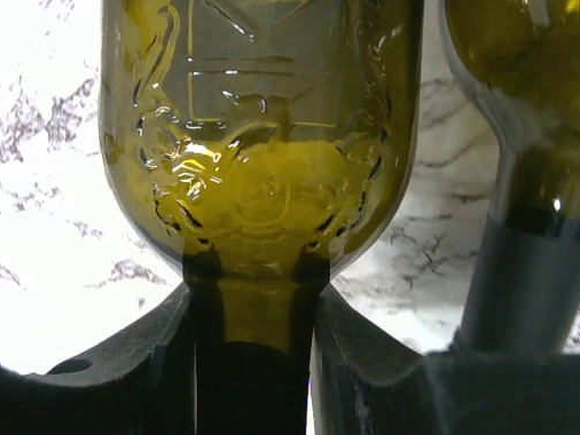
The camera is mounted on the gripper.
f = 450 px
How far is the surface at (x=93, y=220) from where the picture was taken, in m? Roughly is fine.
I'd estimate 0.26m.
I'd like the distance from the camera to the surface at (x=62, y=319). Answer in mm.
301mm, roughly.
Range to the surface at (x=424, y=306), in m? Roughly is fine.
Close to 0.18m.
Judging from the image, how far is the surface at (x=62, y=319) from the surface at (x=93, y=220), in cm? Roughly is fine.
roughly 9cm
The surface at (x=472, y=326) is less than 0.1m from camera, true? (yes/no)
No.
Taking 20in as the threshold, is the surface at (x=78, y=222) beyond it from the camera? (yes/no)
No.
